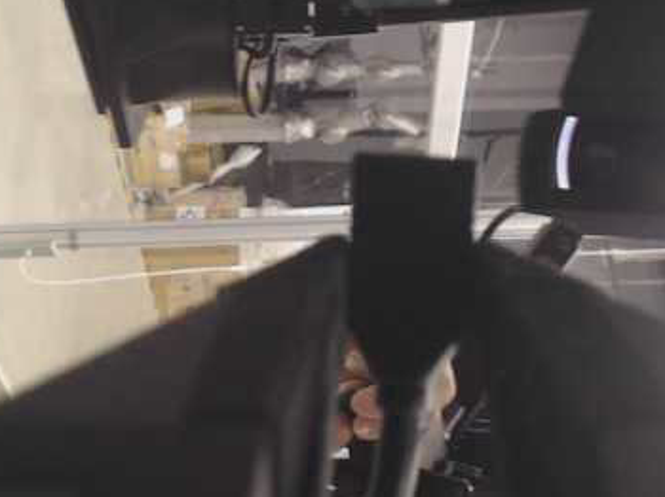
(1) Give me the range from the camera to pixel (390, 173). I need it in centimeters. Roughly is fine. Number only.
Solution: 15
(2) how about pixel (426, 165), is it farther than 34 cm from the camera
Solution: no
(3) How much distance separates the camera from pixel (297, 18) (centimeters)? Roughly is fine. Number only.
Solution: 75
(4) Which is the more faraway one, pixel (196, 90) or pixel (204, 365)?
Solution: pixel (196, 90)
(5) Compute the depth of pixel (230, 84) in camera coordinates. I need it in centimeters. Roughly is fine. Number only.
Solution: 76
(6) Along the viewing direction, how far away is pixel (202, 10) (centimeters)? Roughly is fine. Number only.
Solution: 73
